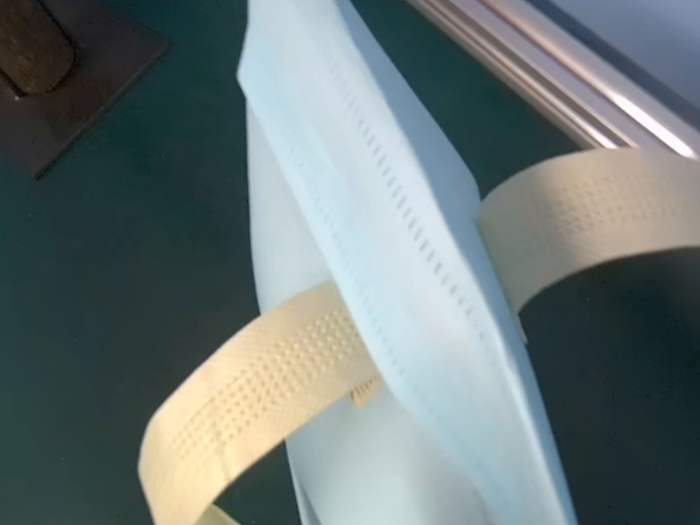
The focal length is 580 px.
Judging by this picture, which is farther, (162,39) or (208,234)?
(162,39)

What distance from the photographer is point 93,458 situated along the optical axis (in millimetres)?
378

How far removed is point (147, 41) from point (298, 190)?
48.3cm

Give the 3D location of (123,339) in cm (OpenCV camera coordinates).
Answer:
(-14.7, 5.1, 41.4)

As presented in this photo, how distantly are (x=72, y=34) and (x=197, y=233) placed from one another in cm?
23.9

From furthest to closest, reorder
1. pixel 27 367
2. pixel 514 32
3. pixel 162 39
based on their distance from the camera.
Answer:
pixel 162 39 > pixel 27 367 > pixel 514 32

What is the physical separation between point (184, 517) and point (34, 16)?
1.489ft

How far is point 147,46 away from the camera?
0.536 meters

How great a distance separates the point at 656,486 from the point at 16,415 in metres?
0.402

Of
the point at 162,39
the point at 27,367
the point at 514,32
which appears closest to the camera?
the point at 514,32

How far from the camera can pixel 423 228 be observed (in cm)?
9.0

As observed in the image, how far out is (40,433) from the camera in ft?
1.297

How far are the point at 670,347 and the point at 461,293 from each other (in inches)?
11.73

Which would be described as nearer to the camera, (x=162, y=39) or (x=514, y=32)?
(x=514, y=32)

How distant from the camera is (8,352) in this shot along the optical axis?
1.415ft

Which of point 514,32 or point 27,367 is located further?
point 27,367

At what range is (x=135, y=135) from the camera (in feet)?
1.637

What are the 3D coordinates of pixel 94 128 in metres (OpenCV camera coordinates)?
(-0.196, -0.095, 0.513)

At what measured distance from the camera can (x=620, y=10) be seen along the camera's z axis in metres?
0.340

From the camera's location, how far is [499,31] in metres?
0.368

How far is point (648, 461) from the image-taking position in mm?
294

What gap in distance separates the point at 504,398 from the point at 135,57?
522 mm

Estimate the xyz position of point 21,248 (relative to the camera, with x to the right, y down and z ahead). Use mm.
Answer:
(-235, -5, 472)
